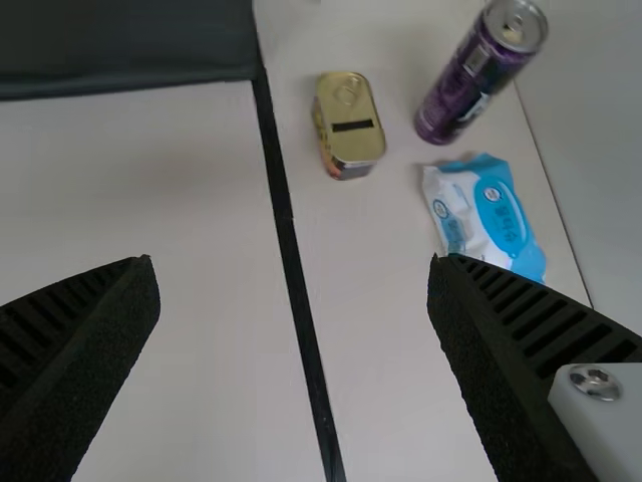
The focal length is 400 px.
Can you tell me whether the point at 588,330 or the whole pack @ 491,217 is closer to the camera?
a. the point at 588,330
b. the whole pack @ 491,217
a. the point at 588,330
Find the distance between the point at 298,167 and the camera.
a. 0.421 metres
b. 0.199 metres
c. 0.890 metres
a. 0.421 metres
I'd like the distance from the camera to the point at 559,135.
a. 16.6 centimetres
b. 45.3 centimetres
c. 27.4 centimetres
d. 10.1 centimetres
b. 45.3 centimetres
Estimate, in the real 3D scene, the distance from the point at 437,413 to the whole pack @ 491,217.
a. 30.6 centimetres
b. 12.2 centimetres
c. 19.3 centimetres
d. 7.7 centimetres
c. 19.3 centimetres
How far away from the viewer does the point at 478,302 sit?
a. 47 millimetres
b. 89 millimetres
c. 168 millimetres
b. 89 millimetres
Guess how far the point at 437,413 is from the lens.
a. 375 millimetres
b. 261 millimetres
a. 375 millimetres
